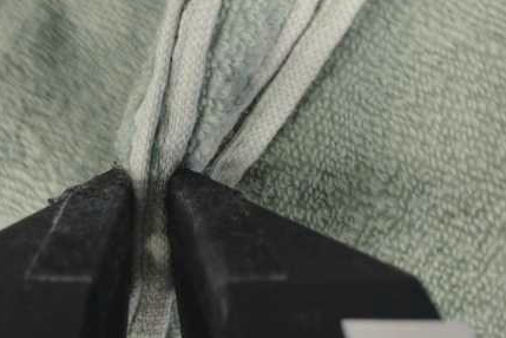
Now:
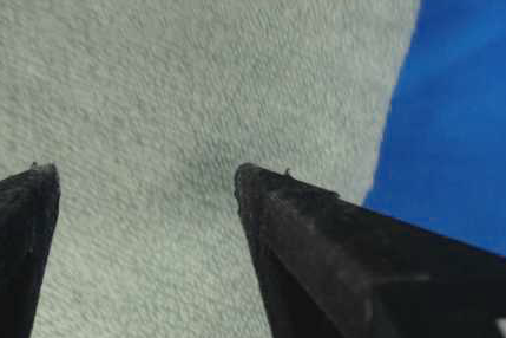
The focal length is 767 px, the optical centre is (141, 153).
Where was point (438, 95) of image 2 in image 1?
out of view
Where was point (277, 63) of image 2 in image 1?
out of view
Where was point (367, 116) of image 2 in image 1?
out of view
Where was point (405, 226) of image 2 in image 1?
on the gripper
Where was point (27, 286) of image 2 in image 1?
on the gripper
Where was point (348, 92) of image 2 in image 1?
out of view
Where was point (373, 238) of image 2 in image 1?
on the gripper
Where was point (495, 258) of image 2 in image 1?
on the gripper
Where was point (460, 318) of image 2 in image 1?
on the gripper
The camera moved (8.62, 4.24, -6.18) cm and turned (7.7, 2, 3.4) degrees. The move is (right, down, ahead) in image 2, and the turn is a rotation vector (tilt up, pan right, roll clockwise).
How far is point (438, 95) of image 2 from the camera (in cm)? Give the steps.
Same point in image 1: out of view, so can't triangulate
Estimated depth ≈ 28.7 cm
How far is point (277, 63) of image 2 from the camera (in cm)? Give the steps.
Same point in image 1: out of view, so can't triangulate
Estimated depth ≈ 24.1 cm
